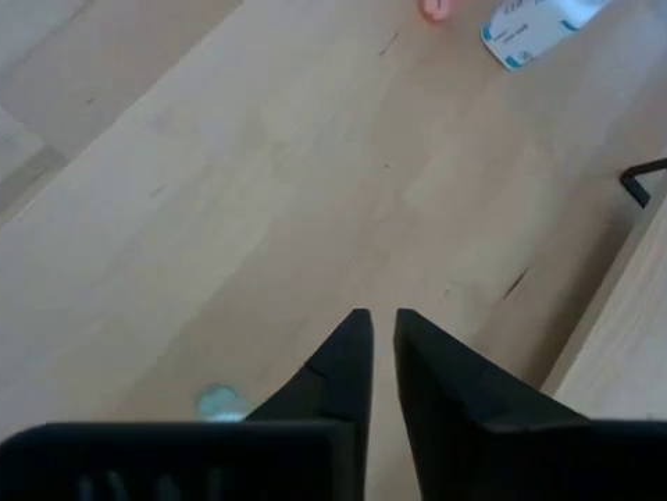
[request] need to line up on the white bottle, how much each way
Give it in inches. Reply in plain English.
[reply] About 4.1 in right and 3.7 in up.
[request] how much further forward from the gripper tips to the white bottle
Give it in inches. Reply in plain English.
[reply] About 7.8 in.
